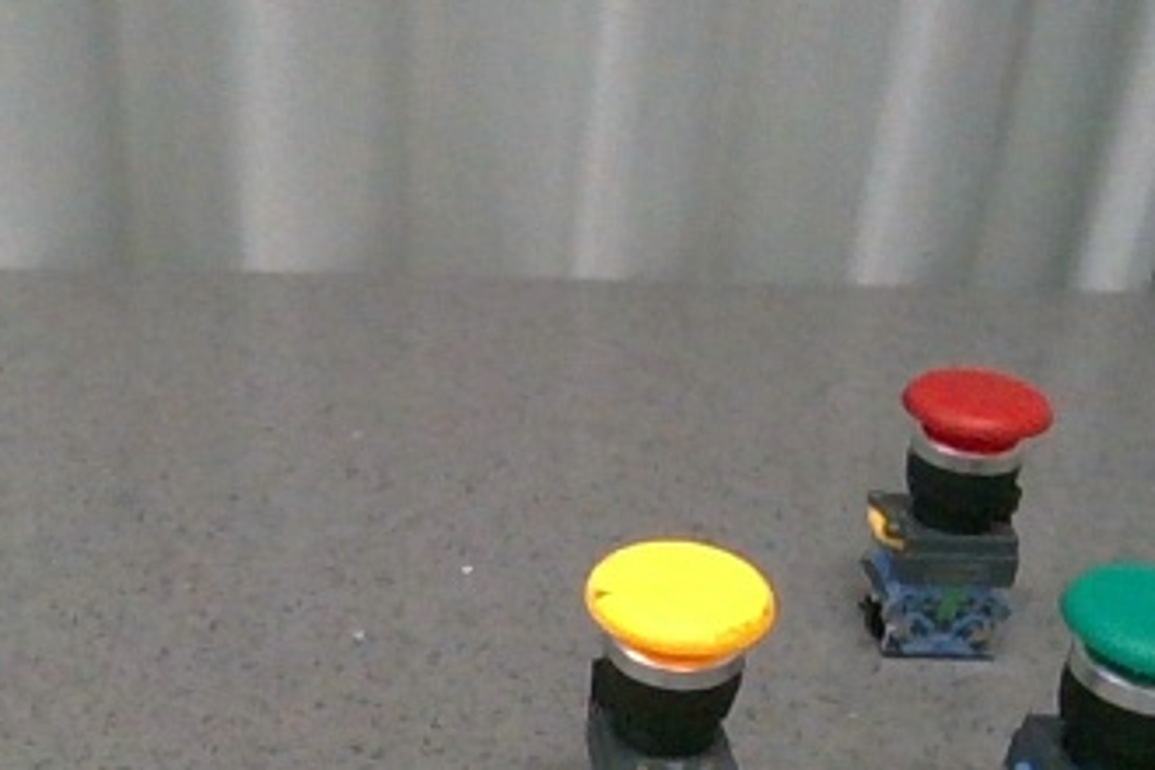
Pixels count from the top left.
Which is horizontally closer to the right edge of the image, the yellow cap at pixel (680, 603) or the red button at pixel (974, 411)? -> the red button
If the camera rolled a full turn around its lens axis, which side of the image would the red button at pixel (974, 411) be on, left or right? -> right
